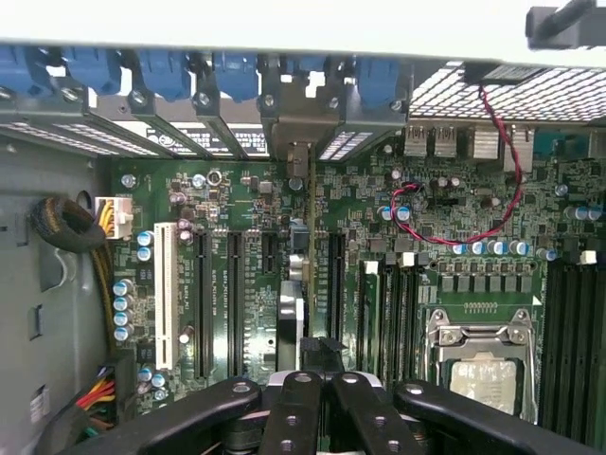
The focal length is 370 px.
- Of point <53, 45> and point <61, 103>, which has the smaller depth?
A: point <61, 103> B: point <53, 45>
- B
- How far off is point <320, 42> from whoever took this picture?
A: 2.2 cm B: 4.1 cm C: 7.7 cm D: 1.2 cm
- C
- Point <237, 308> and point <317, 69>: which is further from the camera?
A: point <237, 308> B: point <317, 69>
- A
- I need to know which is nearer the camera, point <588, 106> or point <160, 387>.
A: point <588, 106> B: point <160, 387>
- A
